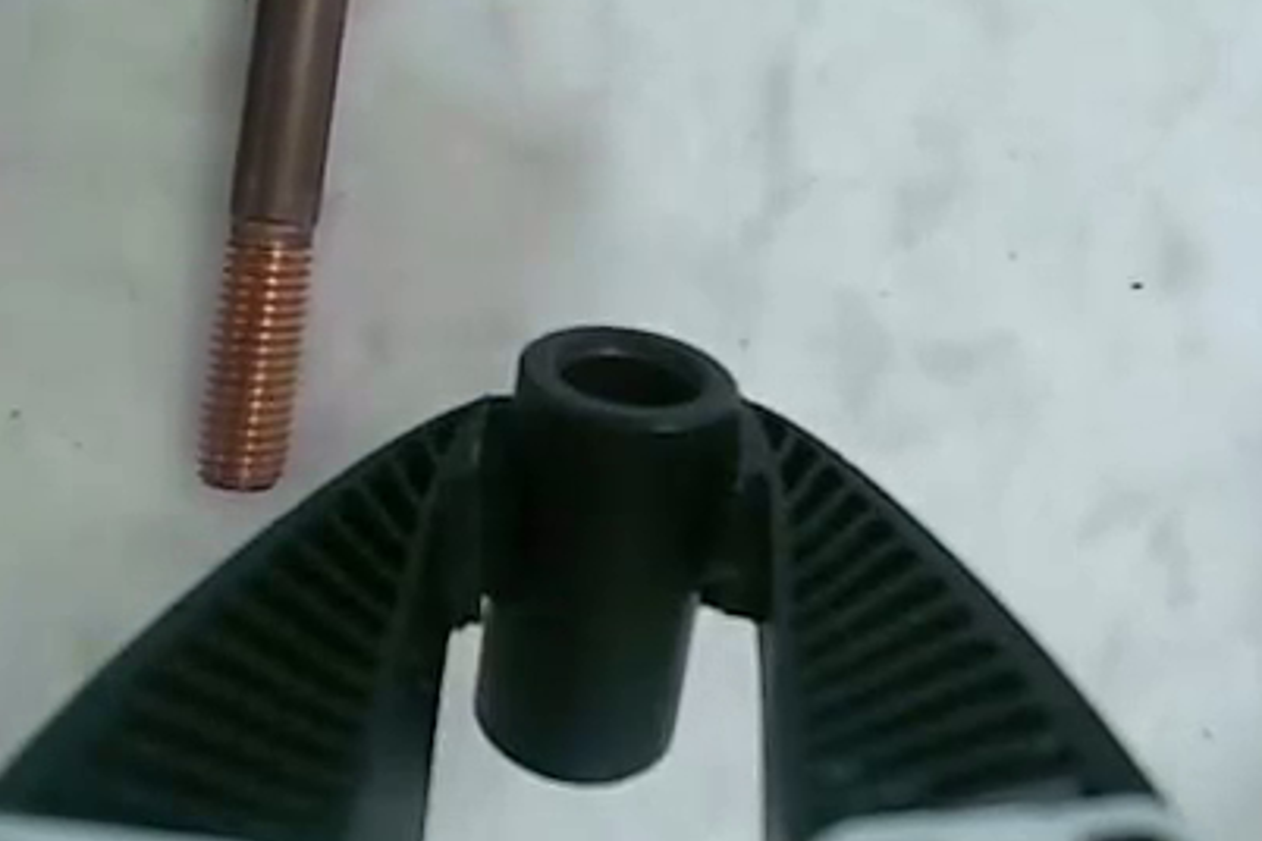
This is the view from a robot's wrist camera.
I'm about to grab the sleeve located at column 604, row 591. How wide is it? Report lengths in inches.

0.8 in

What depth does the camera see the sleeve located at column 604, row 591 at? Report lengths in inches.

4.7 in

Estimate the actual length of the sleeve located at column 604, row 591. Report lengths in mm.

40 mm

